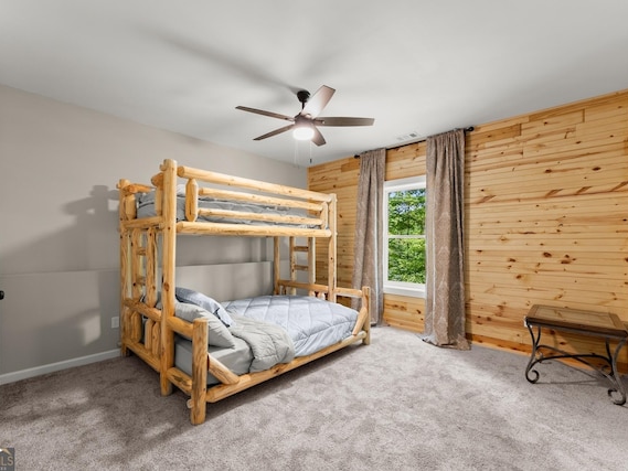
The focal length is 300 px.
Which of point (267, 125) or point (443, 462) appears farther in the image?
point (267, 125)

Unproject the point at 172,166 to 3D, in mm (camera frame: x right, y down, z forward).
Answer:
(-1039, -509, 2106)

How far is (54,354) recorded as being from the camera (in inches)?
101

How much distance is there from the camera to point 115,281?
2.94 meters

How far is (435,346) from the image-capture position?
3490 millimetres

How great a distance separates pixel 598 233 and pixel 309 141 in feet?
10.5

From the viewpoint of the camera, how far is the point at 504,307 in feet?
11.0

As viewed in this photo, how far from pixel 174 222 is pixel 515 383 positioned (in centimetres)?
311

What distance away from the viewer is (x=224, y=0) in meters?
1.64

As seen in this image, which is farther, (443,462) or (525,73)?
(525,73)

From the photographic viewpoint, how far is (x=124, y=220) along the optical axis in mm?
2880

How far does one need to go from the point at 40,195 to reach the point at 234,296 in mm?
2257

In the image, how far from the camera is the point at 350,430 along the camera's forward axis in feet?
6.28

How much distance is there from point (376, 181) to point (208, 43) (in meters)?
2.88

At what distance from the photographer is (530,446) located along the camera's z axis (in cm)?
184

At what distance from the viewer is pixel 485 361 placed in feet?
10.1

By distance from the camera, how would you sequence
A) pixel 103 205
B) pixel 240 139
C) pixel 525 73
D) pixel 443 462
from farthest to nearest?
pixel 240 139 → pixel 103 205 → pixel 525 73 → pixel 443 462

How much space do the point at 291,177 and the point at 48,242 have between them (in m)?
3.40

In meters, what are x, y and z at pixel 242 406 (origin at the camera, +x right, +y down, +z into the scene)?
(-0.53, 1.25, 2.13)

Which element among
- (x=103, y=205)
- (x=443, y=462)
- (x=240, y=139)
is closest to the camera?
(x=443, y=462)

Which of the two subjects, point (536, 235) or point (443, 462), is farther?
point (536, 235)

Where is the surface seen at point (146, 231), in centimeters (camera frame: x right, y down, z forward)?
(-161, -4, 274)

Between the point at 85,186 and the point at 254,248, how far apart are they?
214cm
